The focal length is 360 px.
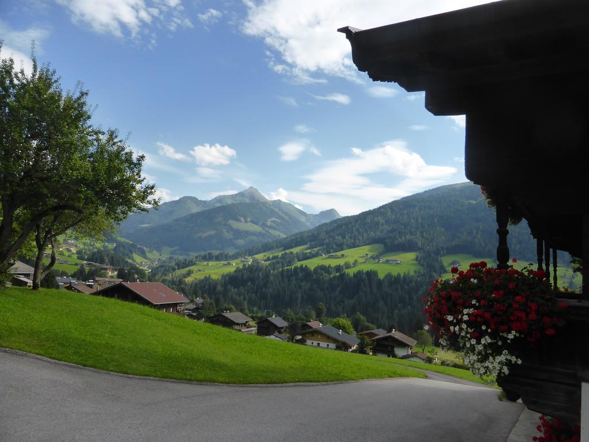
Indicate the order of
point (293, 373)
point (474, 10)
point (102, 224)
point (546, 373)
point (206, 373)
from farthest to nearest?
1. point (102, 224)
2. point (293, 373)
3. point (206, 373)
4. point (546, 373)
5. point (474, 10)

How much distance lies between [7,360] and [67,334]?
433cm

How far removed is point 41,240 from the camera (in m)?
25.8

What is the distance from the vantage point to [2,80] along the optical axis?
18.1 meters

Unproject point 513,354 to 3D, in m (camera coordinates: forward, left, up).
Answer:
(4.29, -2.62, -1.60)

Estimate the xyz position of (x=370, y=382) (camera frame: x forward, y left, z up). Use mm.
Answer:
(21031, -4468, -9459)

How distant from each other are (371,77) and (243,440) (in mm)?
9003

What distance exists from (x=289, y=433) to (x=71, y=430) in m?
5.34

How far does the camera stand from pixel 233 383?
1500cm

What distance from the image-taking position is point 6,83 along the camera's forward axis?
18.2 meters

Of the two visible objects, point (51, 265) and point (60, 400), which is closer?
point (60, 400)

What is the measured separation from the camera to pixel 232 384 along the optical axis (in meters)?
14.8

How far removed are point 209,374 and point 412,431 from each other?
847cm

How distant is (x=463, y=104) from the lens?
3.77m

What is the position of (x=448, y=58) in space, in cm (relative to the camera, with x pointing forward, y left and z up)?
(316, -136, 143)

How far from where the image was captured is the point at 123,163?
21594 mm

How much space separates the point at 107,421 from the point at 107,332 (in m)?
11.3

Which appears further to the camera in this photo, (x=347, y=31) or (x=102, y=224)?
(x=102, y=224)

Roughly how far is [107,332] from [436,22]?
21010 mm

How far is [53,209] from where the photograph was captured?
19.6 metres

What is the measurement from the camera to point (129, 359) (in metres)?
15.2

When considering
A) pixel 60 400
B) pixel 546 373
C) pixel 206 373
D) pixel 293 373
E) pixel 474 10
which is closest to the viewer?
pixel 474 10

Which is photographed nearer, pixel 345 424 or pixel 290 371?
pixel 345 424
